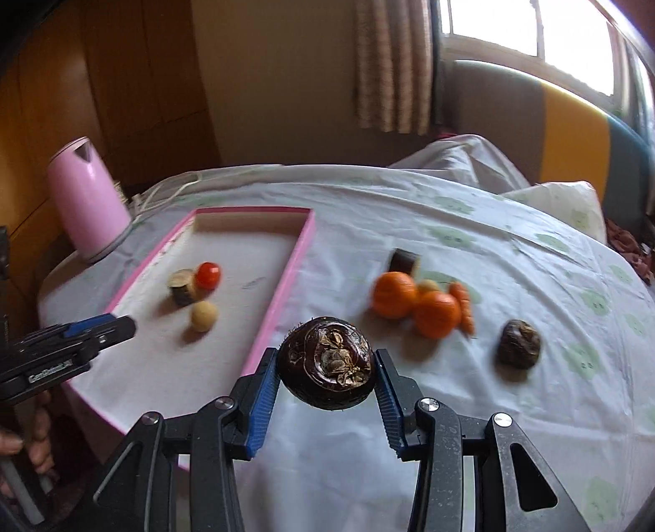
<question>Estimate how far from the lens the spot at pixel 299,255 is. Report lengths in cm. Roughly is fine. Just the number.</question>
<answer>27</answer>
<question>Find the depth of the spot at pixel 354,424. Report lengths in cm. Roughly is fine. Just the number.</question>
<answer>15</answer>
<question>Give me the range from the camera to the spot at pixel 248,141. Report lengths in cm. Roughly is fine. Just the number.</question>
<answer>148</answer>
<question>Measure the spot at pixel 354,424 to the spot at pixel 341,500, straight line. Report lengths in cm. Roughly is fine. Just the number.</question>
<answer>6</answer>
